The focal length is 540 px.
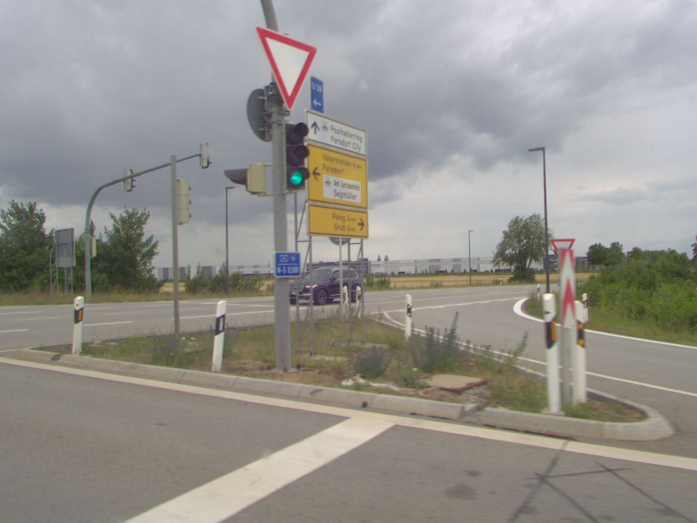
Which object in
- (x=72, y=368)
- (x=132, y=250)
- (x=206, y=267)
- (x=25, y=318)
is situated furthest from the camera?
(x=206, y=267)

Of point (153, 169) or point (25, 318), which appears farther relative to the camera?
point (153, 169)

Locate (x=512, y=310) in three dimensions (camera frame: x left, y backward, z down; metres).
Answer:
(-7.37, -24.44, 2.11)

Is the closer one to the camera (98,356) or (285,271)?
(285,271)

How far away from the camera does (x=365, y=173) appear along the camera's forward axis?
463 inches

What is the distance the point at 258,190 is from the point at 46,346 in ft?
18.7

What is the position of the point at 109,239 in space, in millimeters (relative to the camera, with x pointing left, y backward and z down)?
(16635, -37648, -1502)

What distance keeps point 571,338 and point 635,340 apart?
9.79 meters

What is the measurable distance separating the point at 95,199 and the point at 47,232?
14544 mm

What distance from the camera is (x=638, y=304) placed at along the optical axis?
69.2ft

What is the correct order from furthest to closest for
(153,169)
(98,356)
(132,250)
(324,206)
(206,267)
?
(206,267) > (132,250) > (153,169) > (324,206) > (98,356)

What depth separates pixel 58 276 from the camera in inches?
1199

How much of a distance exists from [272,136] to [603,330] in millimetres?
12417

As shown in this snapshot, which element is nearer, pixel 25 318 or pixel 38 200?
pixel 25 318

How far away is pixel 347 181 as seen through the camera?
36.9 ft

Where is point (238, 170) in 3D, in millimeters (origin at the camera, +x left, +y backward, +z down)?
(1573, -7708, -1236)

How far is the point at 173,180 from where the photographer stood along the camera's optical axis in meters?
11.6

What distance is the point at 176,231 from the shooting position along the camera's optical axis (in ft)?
38.4

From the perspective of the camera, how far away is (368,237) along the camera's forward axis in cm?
1190

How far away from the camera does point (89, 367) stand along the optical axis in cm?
850

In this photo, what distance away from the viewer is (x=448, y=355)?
307 inches

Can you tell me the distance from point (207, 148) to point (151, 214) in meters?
17.4

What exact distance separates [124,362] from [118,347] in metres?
2.06
